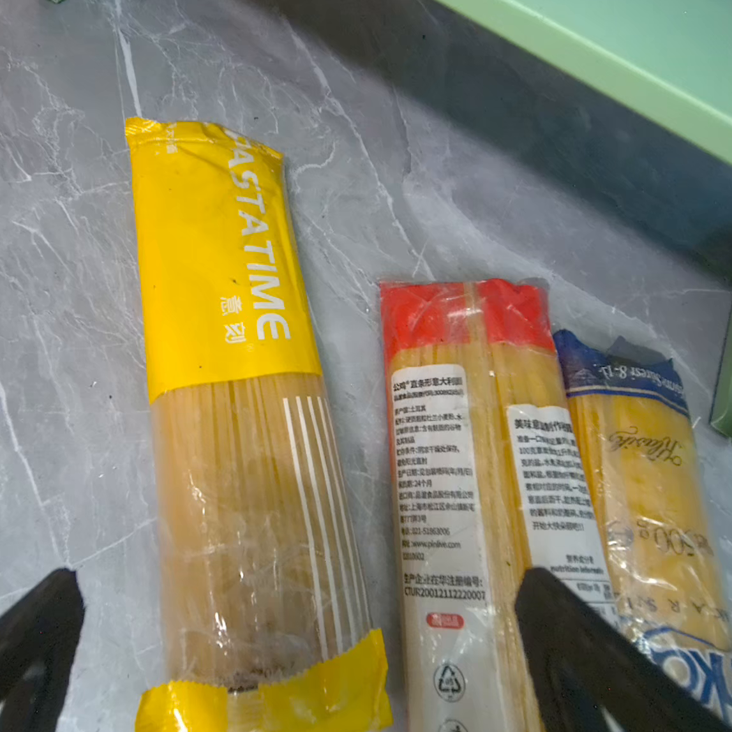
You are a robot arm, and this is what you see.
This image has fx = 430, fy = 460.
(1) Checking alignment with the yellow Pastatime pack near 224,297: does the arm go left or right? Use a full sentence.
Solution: Relative to the gripper, the yellow Pastatime pack near 224,297 is on the left.
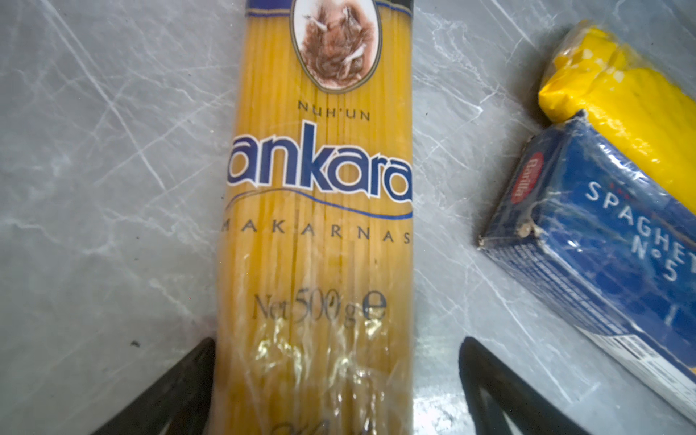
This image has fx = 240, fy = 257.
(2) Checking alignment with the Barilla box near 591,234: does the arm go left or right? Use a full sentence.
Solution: Relative to the gripper, the Barilla box near 591,234 is on the right.
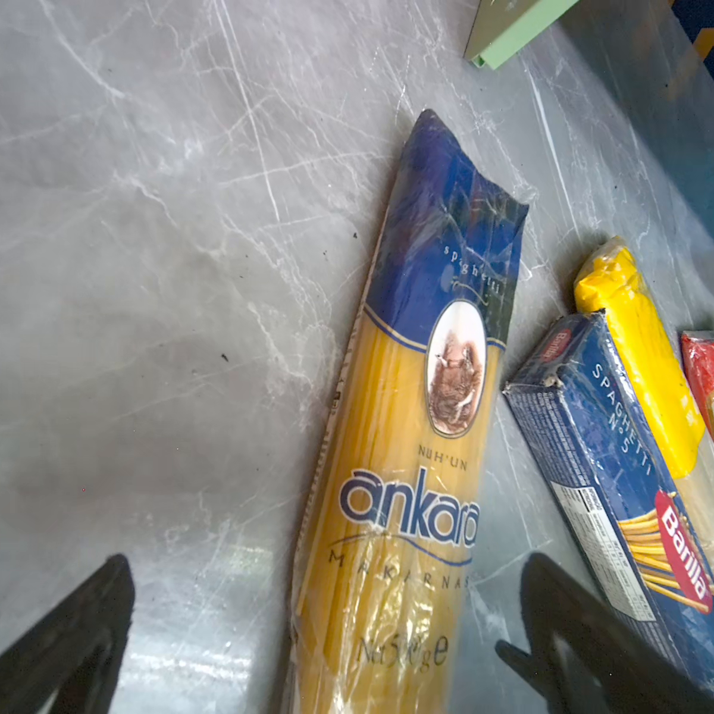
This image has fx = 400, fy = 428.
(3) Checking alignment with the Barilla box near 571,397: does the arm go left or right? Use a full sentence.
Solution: Relative to the gripper, the Barilla box near 571,397 is on the right.
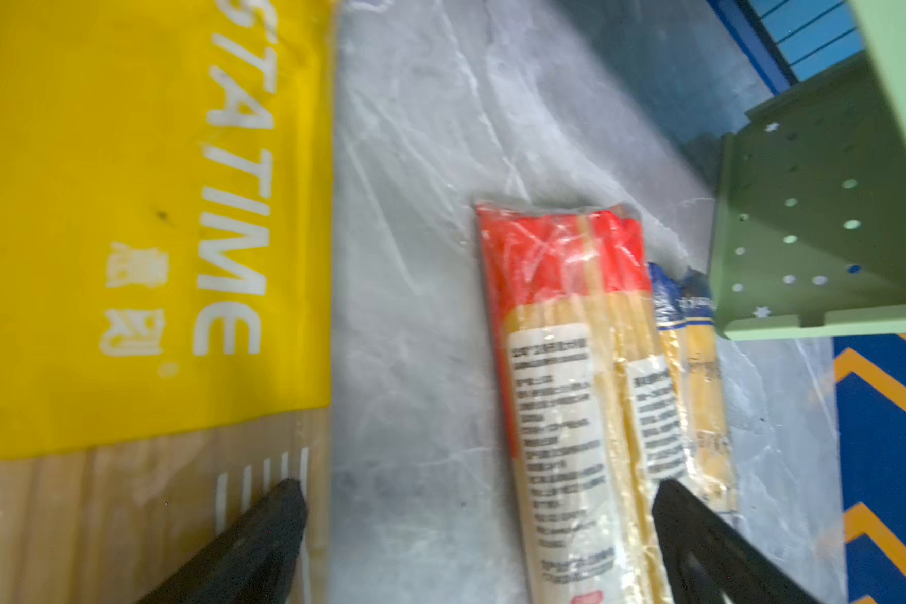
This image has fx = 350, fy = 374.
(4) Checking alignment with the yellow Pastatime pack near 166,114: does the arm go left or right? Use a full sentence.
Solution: Relative to the gripper, the yellow Pastatime pack near 166,114 is on the left.
